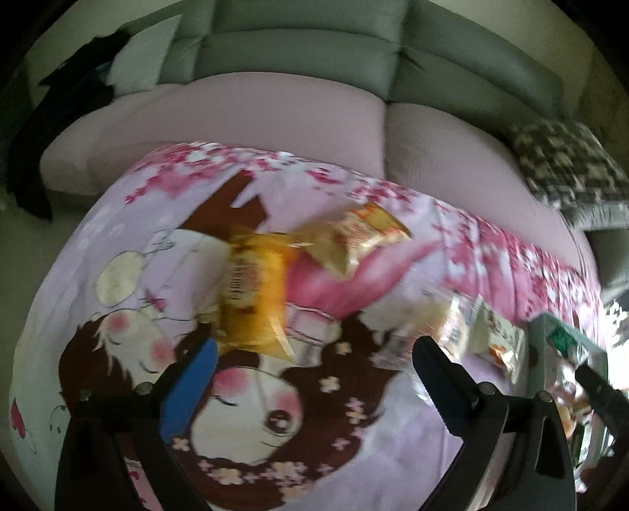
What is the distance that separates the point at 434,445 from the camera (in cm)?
14.3

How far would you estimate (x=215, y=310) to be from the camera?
0.610 ft

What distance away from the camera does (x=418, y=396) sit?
0.167 metres

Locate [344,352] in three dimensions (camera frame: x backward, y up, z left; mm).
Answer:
(-184, -65, -25)

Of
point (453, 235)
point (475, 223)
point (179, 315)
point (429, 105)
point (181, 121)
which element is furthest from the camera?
point (429, 105)

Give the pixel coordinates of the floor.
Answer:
[51, 244]

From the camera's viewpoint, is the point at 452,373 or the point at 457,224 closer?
the point at 452,373

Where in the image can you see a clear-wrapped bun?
(436, 326)

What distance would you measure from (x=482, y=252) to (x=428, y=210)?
0.094 m

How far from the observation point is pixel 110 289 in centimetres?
17.5

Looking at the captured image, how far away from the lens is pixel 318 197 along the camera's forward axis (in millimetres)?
265

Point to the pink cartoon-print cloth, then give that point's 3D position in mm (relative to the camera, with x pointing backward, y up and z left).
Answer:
[275,413], at (-154, -105, 28)

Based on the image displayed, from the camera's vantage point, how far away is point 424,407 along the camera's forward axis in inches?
6.39

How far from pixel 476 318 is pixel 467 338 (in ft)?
0.124

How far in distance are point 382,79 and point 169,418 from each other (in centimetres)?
93.1

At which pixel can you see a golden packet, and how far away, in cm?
[354, 240], 19.7 cm

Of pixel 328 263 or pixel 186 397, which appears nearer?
pixel 186 397

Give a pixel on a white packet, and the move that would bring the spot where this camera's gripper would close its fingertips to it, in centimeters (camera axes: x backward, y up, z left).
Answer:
(499, 342), offset (-4.7, -3.6, -18.3)

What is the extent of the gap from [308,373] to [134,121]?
0.717 meters

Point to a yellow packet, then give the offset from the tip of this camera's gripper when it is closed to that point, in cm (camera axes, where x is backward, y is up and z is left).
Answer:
(252,299), offset (-2.4, 1.6, 4.0)

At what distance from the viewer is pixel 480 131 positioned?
55.2 centimetres

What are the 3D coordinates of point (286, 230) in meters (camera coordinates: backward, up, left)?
(-0.234, 0.039, 0.027)

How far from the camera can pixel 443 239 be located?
0.260 metres
